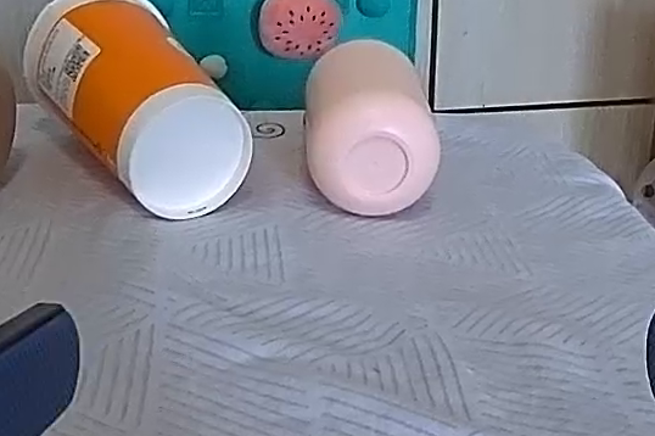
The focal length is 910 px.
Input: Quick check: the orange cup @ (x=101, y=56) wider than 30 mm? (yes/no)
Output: yes
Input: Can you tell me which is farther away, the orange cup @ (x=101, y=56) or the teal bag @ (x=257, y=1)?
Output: the teal bag
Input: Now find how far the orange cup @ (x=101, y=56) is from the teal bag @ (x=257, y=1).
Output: approx. 463 mm
